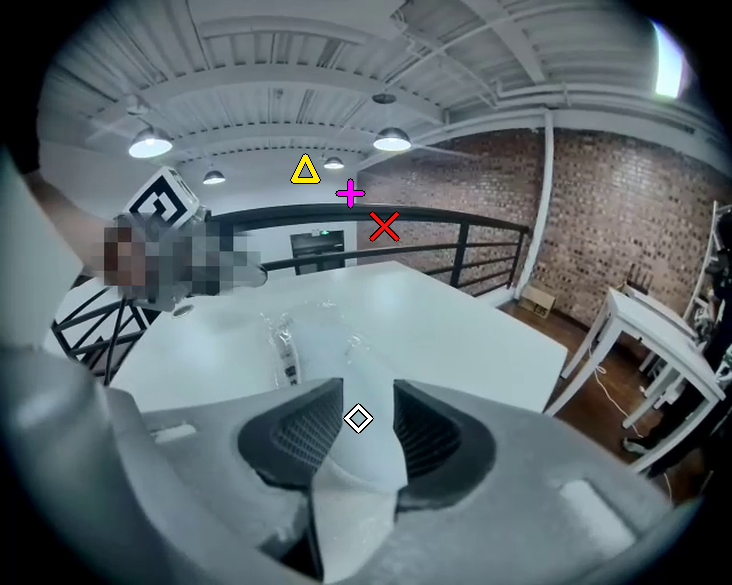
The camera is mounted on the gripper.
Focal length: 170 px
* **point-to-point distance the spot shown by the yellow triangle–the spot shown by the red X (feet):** 10.0
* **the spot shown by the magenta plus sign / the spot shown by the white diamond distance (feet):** 20.9
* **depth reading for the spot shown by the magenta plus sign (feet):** 17.7
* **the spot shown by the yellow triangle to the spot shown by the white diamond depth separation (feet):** 13.8
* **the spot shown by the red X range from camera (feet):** 15.2
